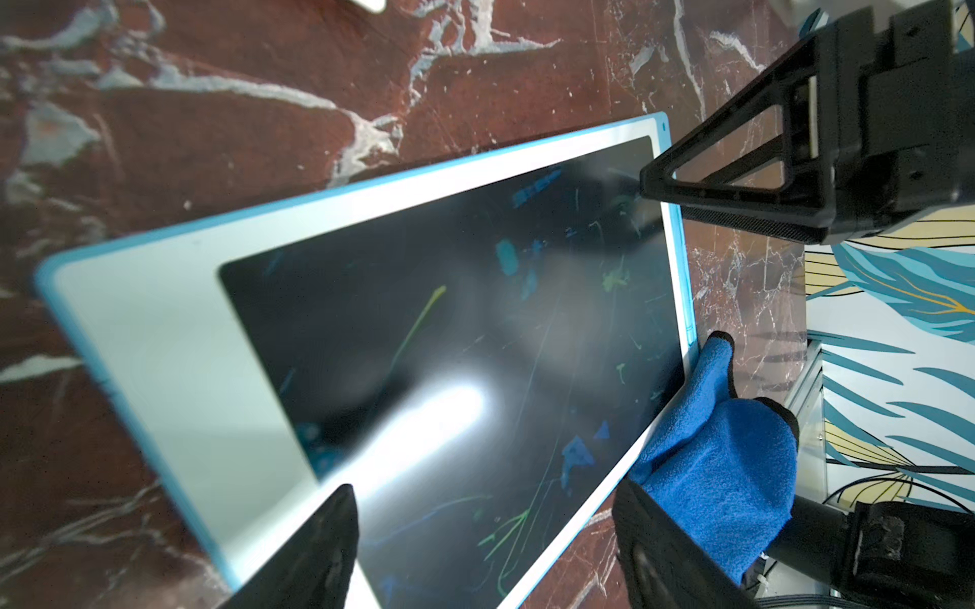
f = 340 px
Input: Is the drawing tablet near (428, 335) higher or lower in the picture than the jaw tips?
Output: The drawing tablet near (428, 335) is higher in the picture.
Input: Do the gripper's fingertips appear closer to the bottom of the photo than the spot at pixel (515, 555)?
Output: No.
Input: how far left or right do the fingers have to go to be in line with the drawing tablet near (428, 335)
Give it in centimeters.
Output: Around 2.3cm left.
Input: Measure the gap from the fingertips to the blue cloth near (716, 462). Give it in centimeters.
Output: My estimate: 20.7cm.
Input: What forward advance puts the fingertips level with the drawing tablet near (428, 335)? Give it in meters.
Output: That'd be 0.051m.
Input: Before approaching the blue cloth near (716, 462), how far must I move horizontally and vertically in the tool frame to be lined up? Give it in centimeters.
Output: You'd move 15.2cm right and 10.3cm down.
